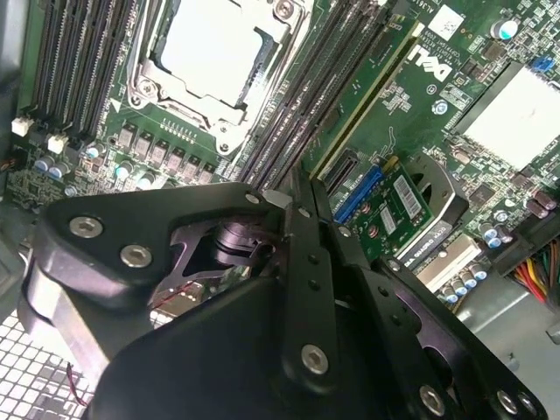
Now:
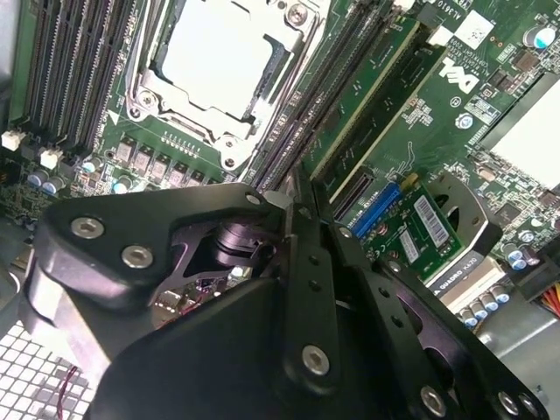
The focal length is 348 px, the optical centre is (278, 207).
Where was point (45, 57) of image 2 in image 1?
[53, 48]
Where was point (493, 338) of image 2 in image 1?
[472, 313]
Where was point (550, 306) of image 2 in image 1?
[522, 280]
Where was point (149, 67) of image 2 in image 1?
[149, 58]
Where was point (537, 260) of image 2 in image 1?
[510, 237]
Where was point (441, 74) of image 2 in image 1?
[417, 64]
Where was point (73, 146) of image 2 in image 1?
[78, 132]
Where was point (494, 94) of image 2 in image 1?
[467, 82]
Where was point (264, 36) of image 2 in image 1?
[255, 28]
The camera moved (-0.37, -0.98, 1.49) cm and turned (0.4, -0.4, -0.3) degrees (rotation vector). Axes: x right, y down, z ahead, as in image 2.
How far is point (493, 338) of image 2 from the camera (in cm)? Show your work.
Match in image 1: (472, 313)
Lens distortion: small
With the camera's turn undone = (472, 313) rotated by (-0.4, 0.4, 0.3) degrees = (475, 317)
Disparity in y = 317 − 338 = -21 px
Pixels from centre = 317 − 207 = 110 px
Depth = (focal length × move down − pixels from centre × move ahead) ÷ disparity = (348 × (-0.98) − 110 × 1.49) ÷ (-21) = (-341.04 − 163.9) ÷ (-21) = -504.94 ÷ (-21) = 24.0 cm
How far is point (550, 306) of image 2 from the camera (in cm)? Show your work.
Match in image 1: (522, 280)
Lens distortion: small
With the camera's turn undone = (522, 280) rotated by (-0.4, 0.4, 0.3) degrees = (526, 284)
Disparity in x = 526 − 550 = -24 px
Pixels from centre = 526 − 278 = 248 px
Depth = (focal length × move right − pixels from centre × move ahead) ÷ disparity = (348 × (-0.37) − 248 × 1.49) ÷ (-24) = (-128.76 − 369.52) ÷ (-24) = -498.28 ÷ (-24) = 20.8 cm
